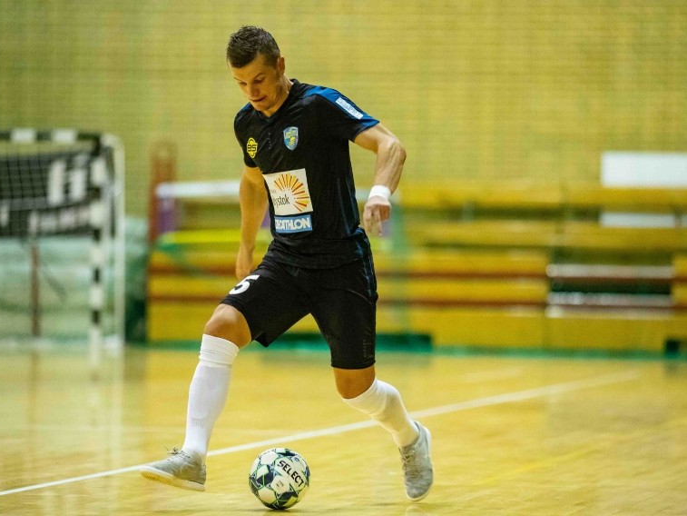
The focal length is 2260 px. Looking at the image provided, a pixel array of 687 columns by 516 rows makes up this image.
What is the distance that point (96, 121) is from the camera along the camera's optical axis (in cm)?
3302

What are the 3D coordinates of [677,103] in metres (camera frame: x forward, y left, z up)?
(31.00, -4.58, 2.12)

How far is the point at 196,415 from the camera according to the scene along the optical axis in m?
8.97

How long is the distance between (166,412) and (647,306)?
14296mm

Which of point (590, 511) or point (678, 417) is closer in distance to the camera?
point (590, 511)

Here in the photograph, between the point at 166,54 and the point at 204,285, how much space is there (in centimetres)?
402

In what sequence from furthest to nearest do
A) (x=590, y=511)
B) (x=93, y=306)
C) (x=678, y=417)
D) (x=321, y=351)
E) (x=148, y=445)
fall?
(x=321, y=351) > (x=93, y=306) > (x=678, y=417) > (x=148, y=445) > (x=590, y=511)

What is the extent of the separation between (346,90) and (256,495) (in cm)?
2310

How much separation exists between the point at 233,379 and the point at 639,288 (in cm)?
932

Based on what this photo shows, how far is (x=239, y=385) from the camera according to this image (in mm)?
20606

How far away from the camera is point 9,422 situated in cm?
1494

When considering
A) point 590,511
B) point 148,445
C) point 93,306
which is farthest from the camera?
point 93,306

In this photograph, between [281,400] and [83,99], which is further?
[83,99]

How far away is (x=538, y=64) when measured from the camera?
31.5 m

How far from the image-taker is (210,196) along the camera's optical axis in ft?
104

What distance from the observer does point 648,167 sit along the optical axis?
3072cm

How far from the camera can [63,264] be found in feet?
97.4

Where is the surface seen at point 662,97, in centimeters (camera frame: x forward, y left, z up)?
(3108, -439, 220)

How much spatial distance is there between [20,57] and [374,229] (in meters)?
25.4

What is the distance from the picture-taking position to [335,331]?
9.32 m

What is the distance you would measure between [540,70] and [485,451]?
1925cm

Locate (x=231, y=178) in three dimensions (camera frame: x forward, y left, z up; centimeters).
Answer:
(3278, 162, 115)

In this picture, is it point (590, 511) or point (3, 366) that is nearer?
point (590, 511)
